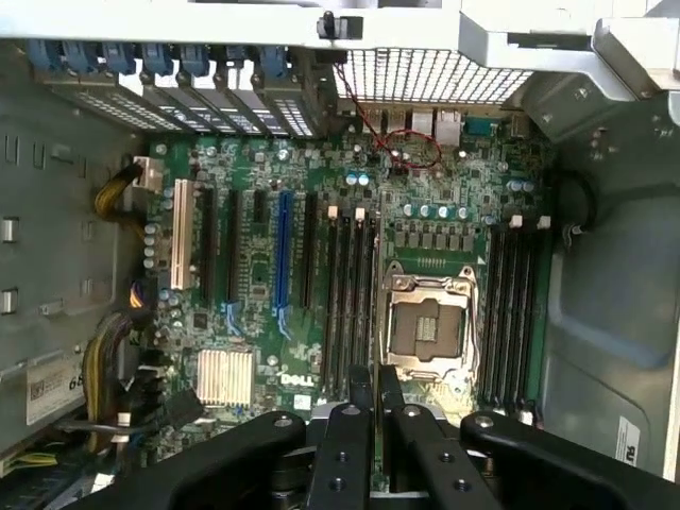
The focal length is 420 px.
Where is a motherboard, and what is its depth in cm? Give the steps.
Pixel: (303, 259)
Edges: (157, 297), (502, 276)
Apparent span = √((502 - 157)² + (297 - 276)²) = 346 px
Physical span ≈ 27.3 cm
Distance from the camera = focal length · physical span / apparent span = 420 · 27.3 / 346 = 33.1 cm
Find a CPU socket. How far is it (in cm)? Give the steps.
Pixel: (430, 326)
Edges: (431, 278), (433, 381)
Apparent span = √((433 - 431)² + (381 - 278)²) = 103 px
Physical span ≈ 8.1 cm
Distance from the camera = focal length · physical span / apparent span = 420 · 8.1 / 103 = 33.0 cm
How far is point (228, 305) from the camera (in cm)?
32.5
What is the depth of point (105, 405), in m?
0.271
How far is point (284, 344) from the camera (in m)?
0.339
